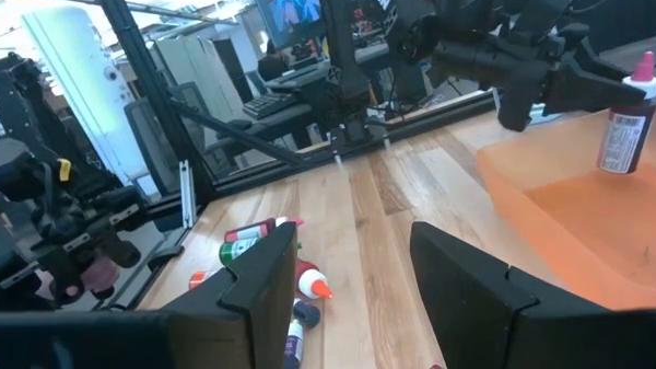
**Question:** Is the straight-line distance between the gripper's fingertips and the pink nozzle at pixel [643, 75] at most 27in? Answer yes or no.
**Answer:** yes

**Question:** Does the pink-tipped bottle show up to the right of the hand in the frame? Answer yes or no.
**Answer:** yes

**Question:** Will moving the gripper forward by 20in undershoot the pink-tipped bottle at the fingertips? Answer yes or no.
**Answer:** no

